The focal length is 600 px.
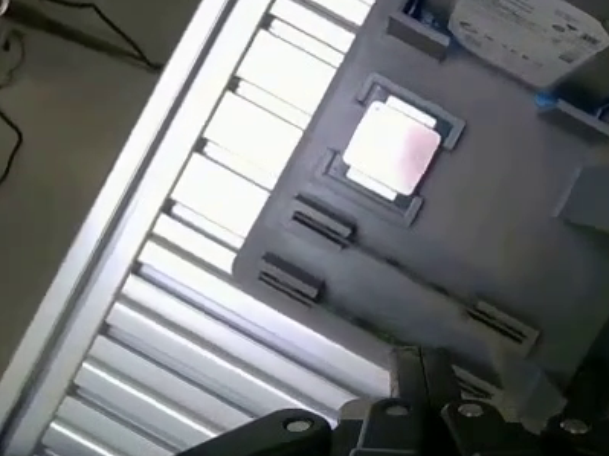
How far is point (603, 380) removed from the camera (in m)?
0.268

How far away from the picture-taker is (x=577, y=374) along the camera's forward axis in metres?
0.295

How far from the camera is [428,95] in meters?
0.318

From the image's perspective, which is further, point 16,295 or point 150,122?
point 16,295

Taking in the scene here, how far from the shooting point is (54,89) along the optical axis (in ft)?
4.221

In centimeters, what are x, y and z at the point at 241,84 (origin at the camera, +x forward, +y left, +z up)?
(34.5, 3.5, 8.2)

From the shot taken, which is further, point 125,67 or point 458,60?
point 125,67

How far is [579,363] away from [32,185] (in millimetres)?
1231

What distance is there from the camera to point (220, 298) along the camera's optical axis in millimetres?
355

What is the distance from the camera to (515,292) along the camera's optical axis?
32.1 cm

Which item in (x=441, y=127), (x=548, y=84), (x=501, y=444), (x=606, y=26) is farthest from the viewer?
(x=441, y=127)

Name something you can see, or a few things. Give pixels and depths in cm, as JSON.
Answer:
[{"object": "holder", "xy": [530, 191], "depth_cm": 31.5}]

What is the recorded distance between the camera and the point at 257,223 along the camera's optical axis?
1.111 feet

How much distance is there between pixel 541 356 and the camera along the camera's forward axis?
1.054 ft

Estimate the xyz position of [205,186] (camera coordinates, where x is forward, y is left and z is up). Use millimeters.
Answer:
(349, 55, 24)

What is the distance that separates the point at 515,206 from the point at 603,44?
0.124 metres

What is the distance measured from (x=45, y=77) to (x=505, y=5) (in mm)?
1251

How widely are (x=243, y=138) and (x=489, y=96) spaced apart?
0.455 ft
